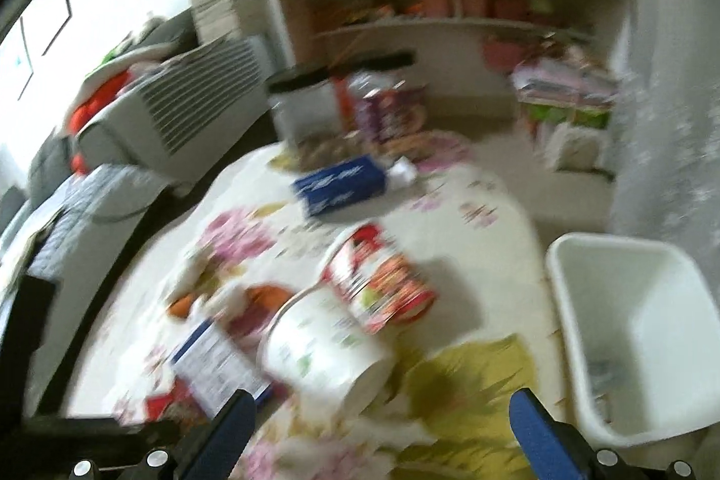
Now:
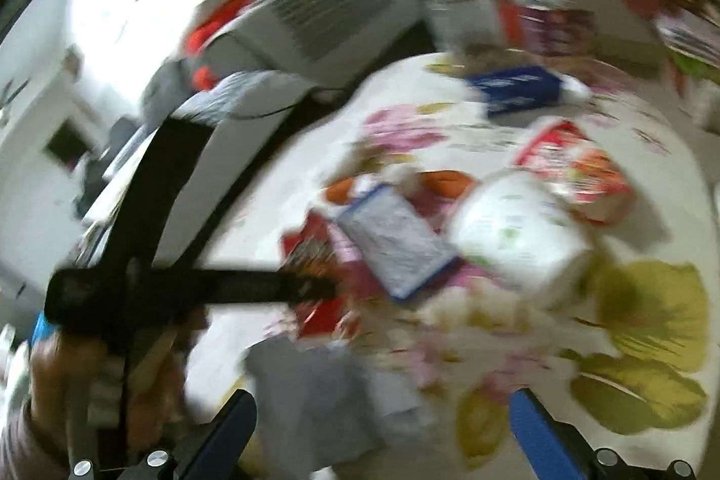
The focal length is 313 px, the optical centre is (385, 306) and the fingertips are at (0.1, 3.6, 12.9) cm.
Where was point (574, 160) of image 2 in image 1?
[365, 277]
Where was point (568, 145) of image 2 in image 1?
[361, 260]
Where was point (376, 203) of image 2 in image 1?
[199, 343]
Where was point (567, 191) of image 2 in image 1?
[359, 310]
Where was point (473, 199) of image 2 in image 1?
[277, 328]
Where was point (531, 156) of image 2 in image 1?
[332, 271]
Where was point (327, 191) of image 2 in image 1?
[172, 308]
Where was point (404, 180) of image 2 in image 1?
[229, 301]
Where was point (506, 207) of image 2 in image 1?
[303, 335]
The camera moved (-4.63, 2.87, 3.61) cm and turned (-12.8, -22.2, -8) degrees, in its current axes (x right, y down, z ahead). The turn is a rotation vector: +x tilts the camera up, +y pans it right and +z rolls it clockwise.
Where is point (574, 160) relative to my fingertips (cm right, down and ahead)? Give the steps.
Match in image 1: (365, 277)
Lens distortion: too large to triangulate
Estimated depth ≈ 17.1 cm
Right of the camera ≈ 13.2 cm
Down from the camera ≈ -10.2 cm
From the fingertips = (right, down, depth) - fingertips = (13.2, -10.2, 17.1) - (0.1, 3.6, 12.9) = (13.1, -13.8, 4.2) cm
Would closing now pinch that exact spot? no
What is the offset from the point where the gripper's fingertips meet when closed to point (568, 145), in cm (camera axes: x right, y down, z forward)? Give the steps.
Match in image 1: (361, 260)
Lens distortion: too large to triangulate
Estimated depth ≈ 17.4 cm
Right of the camera ≈ 13.2 cm
Down from the camera ≈ -11.6 cm
From the fingertips = (right, down, depth) - fingertips = (13.2, -11.6, 17.4) - (0.1, 3.6, 12.9) = (13.1, -15.2, 4.5) cm
Would closing now pinch that exact spot? no
